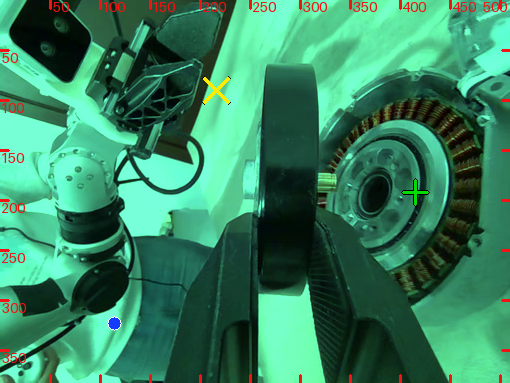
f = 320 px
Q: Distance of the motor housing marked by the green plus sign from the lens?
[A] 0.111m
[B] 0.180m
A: [A] 0.111m
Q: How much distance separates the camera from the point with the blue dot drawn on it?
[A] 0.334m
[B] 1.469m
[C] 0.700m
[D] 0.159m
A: [C] 0.700m
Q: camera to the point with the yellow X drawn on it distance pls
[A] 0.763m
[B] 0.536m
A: [B] 0.536m
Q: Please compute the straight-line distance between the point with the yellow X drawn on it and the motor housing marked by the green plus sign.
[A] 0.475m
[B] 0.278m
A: [A] 0.475m
